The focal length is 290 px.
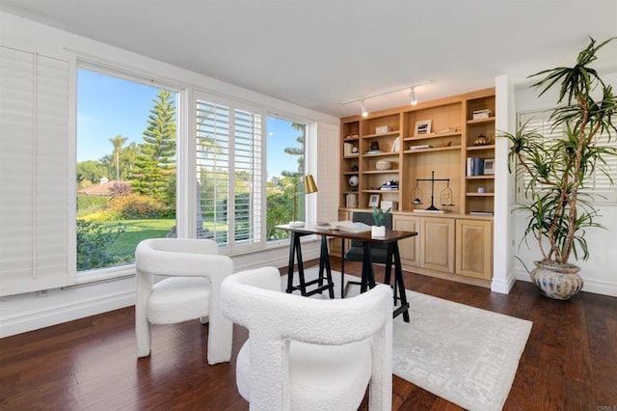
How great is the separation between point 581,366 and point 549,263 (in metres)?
1.53

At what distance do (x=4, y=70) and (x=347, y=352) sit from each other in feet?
10.0

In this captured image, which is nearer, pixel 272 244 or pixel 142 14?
pixel 142 14

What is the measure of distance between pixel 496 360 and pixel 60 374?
2.78 metres

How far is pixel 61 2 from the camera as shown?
2.09 m

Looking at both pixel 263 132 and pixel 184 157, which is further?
pixel 263 132

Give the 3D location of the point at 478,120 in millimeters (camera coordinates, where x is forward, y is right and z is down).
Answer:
(3736, 2171, -1088)

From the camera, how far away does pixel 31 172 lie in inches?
90.3

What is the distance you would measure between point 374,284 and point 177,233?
7.26 feet

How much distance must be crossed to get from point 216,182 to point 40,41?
6.10 ft

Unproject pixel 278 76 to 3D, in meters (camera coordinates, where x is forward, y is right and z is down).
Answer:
(3.38, -0.35, -1.49)

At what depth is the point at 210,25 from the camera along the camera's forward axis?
235cm

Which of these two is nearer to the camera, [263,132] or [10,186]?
[10,186]

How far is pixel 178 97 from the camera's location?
327 cm

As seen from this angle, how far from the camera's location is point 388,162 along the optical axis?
4.76m

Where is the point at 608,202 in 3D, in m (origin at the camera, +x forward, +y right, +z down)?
(3.23, 3.31, -0.04)

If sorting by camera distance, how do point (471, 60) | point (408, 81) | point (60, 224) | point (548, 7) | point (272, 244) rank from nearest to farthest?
point (548, 7) → point (60, 224) → point (471, 60) → point (408, 81) → point (272, 244)

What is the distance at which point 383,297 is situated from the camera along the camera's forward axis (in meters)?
1.05

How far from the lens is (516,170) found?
12.1ft

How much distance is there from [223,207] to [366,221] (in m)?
1.75

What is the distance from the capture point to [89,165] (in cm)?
281

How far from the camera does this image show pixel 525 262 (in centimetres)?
379

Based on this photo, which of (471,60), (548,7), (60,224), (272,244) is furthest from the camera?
(272,244)
